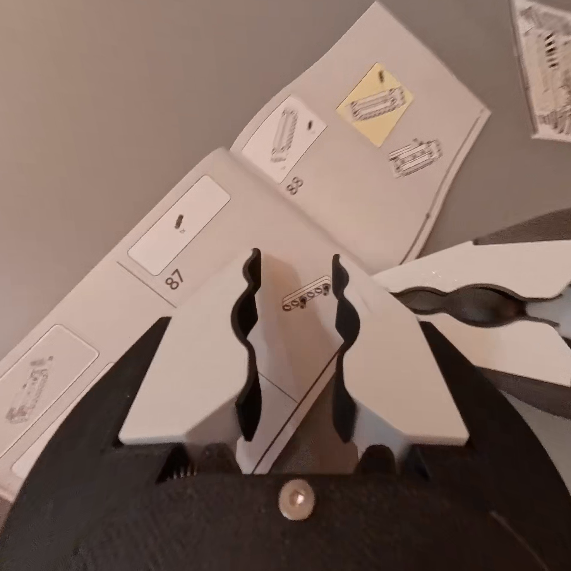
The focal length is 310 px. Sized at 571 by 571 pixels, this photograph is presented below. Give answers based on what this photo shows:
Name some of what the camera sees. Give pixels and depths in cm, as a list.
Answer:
- open instruction booklet (353, 197): 19.4 cm
- printed sheet (558, 68): 28.2 cm

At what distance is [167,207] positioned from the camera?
0.557 feet

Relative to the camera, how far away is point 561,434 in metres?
0.217

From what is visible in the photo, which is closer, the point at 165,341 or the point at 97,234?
the point at 165,341

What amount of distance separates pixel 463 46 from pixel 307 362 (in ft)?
0.953

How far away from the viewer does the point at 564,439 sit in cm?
21.7

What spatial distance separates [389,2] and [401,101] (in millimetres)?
87

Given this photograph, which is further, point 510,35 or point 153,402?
point 510,35

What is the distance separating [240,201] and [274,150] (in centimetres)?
3.9

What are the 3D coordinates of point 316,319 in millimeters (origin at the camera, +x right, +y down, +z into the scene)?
(19, 20, 179)

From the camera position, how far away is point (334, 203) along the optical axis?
0.623 feet

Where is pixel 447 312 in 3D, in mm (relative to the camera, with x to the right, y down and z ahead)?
(76, 13, 142)

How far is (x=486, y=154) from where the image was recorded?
0.795 feet

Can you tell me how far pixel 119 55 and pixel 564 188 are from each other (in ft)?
1.143

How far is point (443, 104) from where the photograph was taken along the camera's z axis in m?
0.237

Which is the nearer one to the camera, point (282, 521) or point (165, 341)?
point (282, 521)

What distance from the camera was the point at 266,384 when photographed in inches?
6.57

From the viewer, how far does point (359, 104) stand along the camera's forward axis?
21.4 cm
